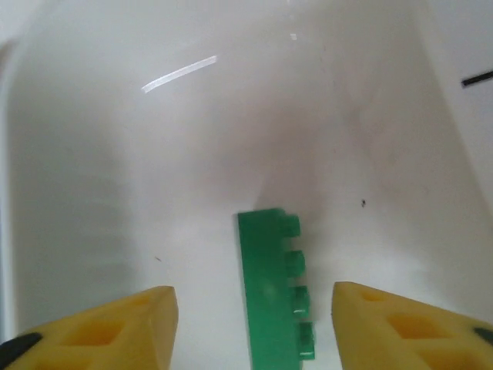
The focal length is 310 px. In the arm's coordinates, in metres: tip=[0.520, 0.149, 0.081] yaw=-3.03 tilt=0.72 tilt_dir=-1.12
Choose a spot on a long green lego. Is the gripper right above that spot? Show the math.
Long green lego: pixel (271, 289)
Going straight down, the gripper lands at: (277, 287)
Gap right in the picture: about -0.002 m
Gap up in the picture: about -0.002 m
Picture right, in the arm's axes = (cos(yaw), sin(yaw)) = (cos(-3.03), sin(-3.03)) = (-0.994, -0.111)
Picture up, in the arm's axes = (-sin(yaw), cos(yaw)) = (0.111, -0.994)
Move = gap right * picture right + gap up * picture up = -0.002 * (-0.994, -0.111) + (-0.002) * (0.111, -0.994) = (0.002, 0.002) m
Target = tip + move = (0.520, 0.149) + (0.002, 0.002) = (0.522, 0.151) m
Distance to move = sqrt(0.002^2 + 0.002^2) = 0.003 m
Lined up (within 0.02 m)? 0.003 < 0.02, so yes
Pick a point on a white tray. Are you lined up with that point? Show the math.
White tray: pixel (231, 116)
Going straight down, the gripper lands at: (277, 287)
Gap right in the picture: about -0.025 m
Gap up in the picture: about 0.086 m
Picture right, in the arm's axes = (cos(yaw), sin(yaw)) = (cos(-3.03), sin(-3.03)) = (-0.994, -0.111)
Picture up, in the arm's axes = (-sin(yaw), cos(yaw)) = (0.111, -0.994)
Move = gap right * picture right + gap up * picture up = -0.025 * (-0.994, -0.111) + 0.086 * (0.111, -0.994) = (0.034, -0.083) m
Target = tip + move = (0.520, 0.149) + (0.034, -0.083) = (0.554, 0.066) m
Distance to move = sqrt(0.034^2 + (-0.083)^2) = 0.090 m
Lined up (within 0.02 m)? 0.090 >= 0.02, so no
